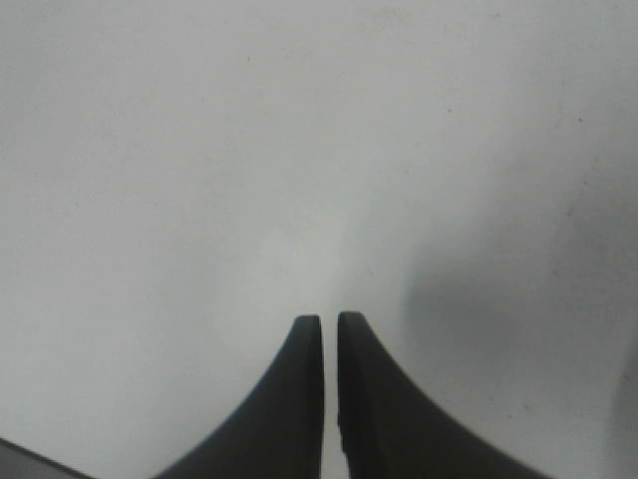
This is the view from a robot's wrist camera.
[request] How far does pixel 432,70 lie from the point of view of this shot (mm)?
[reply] 187 millimetres
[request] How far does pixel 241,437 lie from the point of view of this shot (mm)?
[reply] 66 millimetres
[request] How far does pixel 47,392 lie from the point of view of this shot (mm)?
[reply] 226 millimetres
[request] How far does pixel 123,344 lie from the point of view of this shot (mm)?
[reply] 217 millimetres
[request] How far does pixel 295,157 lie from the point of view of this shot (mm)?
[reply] 198 millimetres
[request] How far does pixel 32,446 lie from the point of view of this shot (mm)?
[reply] 228 millimetres
